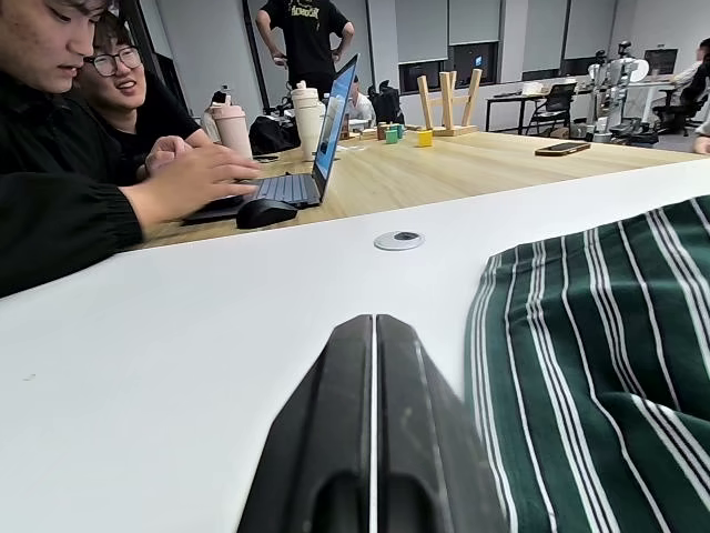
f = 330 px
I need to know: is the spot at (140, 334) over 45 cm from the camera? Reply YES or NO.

NO.

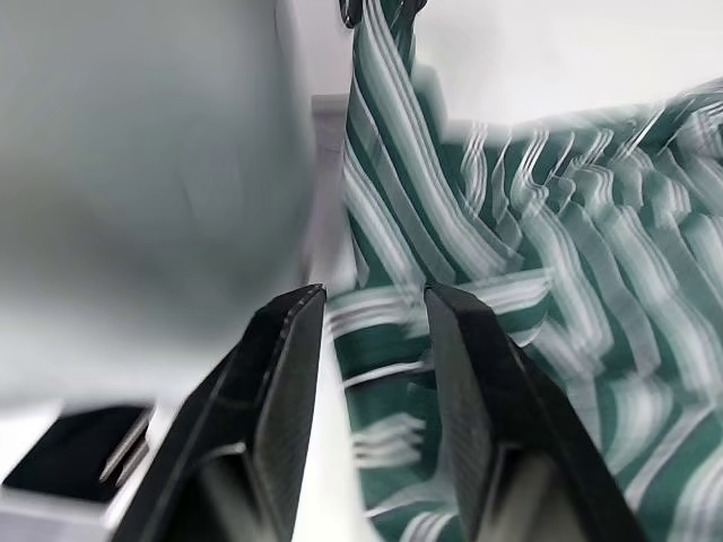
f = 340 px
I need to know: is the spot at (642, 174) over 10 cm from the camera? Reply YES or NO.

YES.

